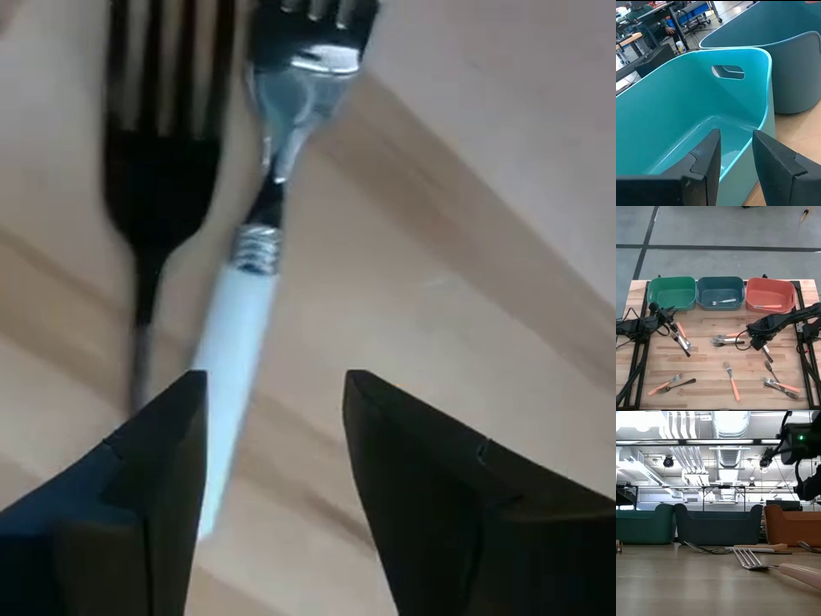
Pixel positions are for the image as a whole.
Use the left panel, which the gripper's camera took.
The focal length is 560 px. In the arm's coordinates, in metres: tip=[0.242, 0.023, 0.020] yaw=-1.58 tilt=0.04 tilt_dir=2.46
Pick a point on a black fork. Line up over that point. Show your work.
Black fork: pixel (149, 163)
Where the gripper would land: (284, 334)
Offset right in the image ≈ -0.031 m
Offset up in the image ≈ 0.041 m
Image right, in the arm's axes = (cos(yaw), sin(yaw)) = (cos(-1.58), sin(-1.58)) = (-0.009, -1.000)
Image up, in the arm's axes = (-sin(yaw), cos(yaw)) = (1.000, -0.009)
Move = offset right × image right + offset up × image up = -0.031 × (-0.009, -1.000) + 0.041 × (1.000, -0.009) = (0.041, 0.031) m
Target = tip + move = (0.242, 0.023) + (0.041, 0.031) = (0.283, 0.054) m
Length of the move = √(0.041² + 0.031²) = 0.051 m
Lined up before the move (within 0.02 m)? 0.051 ≥ 0.02, so no
